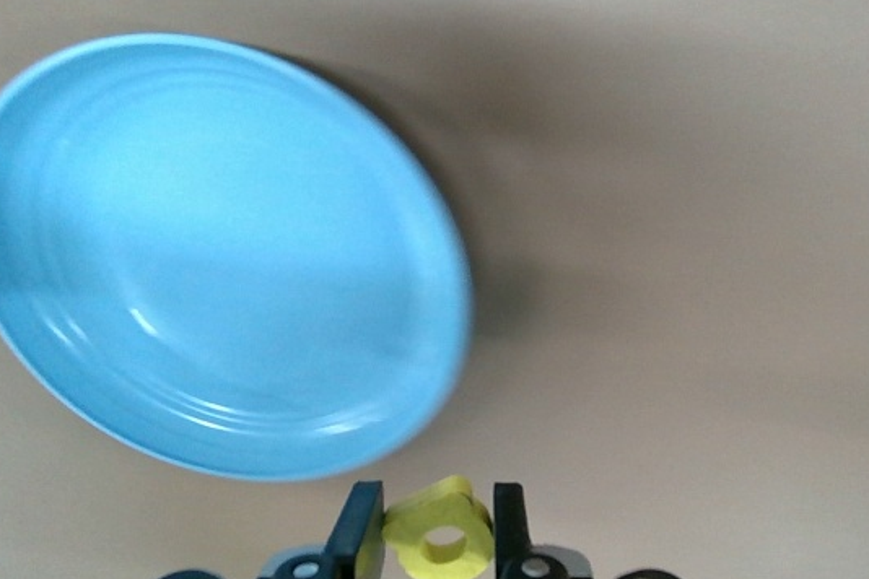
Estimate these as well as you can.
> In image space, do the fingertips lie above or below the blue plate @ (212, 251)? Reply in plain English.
In the image, the fingertips are below the blue plate @ (212, 251).
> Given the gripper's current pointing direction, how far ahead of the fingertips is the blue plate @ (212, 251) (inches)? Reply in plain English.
Approx. 4.1 inches.
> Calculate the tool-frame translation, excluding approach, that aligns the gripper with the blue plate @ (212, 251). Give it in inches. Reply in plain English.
You'd move 3.9 inches left and 2.6 inches up.
